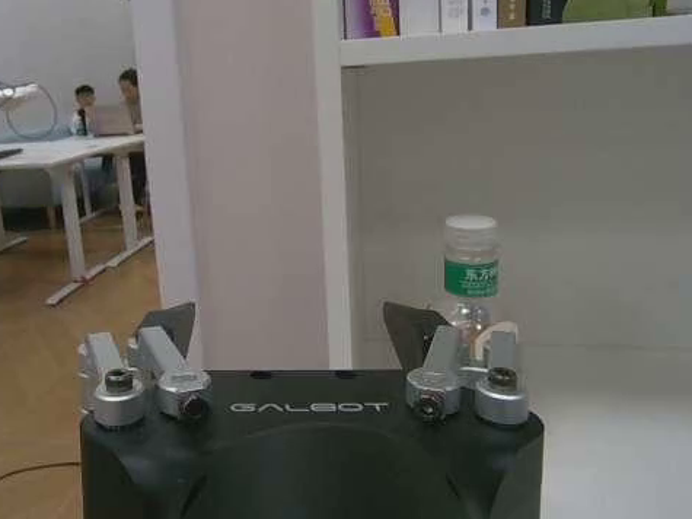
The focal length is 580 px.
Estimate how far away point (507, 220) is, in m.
0.64
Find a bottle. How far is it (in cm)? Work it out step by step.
Location: (471, 235)
Edges: (444, 282), (496, 284)
Apparent span = sqrt((496 - 444)^2 + (284 - 282)^2) = 52 px
Actual span ≈ 3.9 cm
Distance = focal length * actual span / apparent span = 580 * 3.9 / 52 = 43.5 cm
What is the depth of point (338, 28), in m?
0.41
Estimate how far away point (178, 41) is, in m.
0.68
